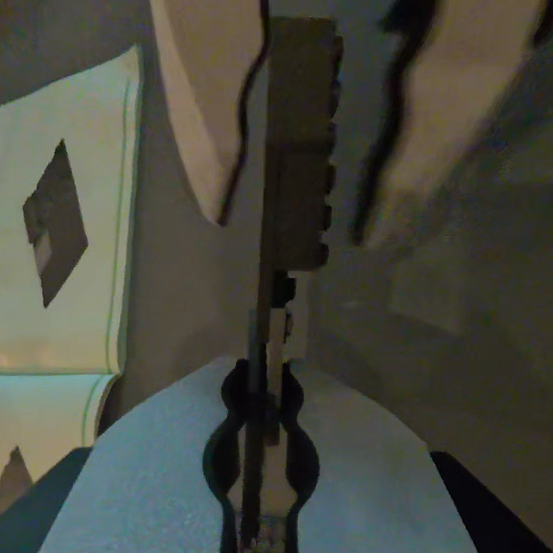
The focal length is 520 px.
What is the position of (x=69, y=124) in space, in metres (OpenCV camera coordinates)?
(-0.137, -0.092, 0.376)

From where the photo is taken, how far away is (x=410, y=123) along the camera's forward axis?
0.427ft

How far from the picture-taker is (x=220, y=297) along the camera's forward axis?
11.22 inches

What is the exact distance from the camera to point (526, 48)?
0.414 feet

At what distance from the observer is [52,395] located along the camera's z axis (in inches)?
12.10

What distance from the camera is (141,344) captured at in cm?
30.4

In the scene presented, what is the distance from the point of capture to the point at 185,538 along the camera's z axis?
0.07 metres

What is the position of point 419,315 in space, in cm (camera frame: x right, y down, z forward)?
(6.1, 2.0, 23.0)

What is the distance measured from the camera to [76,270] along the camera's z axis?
1.115ft

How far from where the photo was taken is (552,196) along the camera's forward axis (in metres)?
0.22

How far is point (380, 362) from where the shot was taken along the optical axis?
0.764 feet
